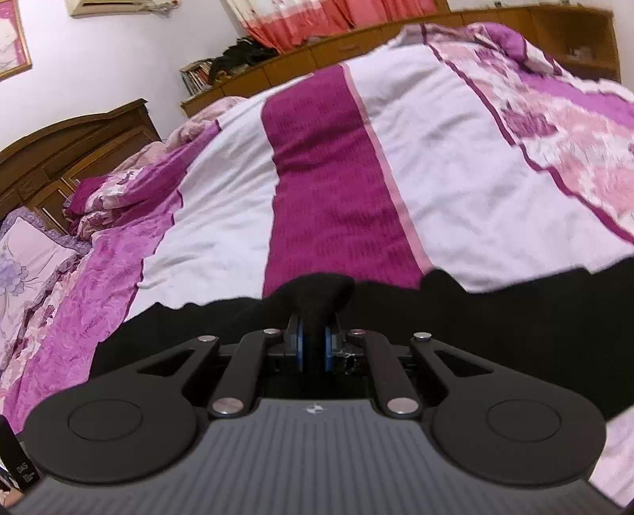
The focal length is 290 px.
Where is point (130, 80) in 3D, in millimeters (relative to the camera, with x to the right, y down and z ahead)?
(-1370, -1241, 1602)

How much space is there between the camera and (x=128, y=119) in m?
1.55

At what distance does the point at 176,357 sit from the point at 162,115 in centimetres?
244.0

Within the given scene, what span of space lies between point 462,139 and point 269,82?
2.05 meters

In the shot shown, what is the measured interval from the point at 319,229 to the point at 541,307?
292 mm

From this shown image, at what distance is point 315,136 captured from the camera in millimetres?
520

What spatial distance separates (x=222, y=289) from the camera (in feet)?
1.28

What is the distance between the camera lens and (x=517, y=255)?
228 mm

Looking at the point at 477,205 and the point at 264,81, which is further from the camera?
the point at 264,81

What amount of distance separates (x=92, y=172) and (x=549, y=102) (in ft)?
6.09

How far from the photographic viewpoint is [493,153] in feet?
1.13

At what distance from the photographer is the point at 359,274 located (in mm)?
309

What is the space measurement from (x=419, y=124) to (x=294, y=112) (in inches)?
9.57

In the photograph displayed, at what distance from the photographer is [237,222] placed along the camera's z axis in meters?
0.50

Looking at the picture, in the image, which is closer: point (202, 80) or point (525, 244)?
point (525, 244)

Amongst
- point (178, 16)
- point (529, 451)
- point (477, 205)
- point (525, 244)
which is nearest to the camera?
point (529, 451)

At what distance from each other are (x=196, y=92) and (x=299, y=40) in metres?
1.02

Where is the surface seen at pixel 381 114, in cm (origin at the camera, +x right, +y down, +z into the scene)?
(12.3, -24.9, 50.2)

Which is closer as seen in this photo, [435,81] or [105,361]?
[105,361]

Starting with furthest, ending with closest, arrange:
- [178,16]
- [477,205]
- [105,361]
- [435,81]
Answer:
1. [178,16]
2. [435,81]
3. [105,361]
4. [477,205]

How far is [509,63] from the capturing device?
56.5 centimetres

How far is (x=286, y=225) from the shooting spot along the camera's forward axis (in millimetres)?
439

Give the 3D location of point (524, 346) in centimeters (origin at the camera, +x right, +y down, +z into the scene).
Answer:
(14.8, 7.0, 16.4)
